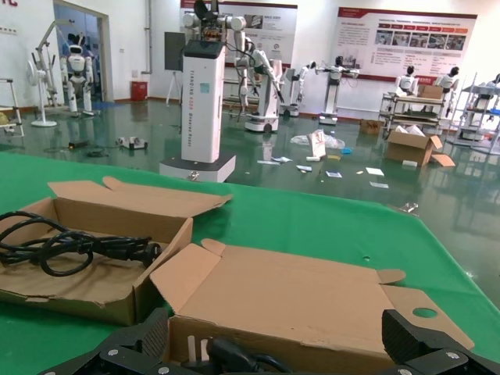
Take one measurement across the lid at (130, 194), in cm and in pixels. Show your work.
True span ≈ 30.5 cm
Edges: (49, 182), (212, 208)
Span in pixels = √((212 - 49)² + (208 - 182)²) = 165 px
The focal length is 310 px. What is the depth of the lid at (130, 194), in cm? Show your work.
Distance = focal length × true span / span in pixels = 310 × 30.5 / 165 = 57.3 cm
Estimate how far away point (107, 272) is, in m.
0.418
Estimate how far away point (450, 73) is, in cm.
598.2
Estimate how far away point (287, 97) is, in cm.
679.6
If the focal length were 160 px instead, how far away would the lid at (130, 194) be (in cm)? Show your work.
Distance = focal length × true span / span in pixels = 160 × 30.5 / 165 = 29.6 cm
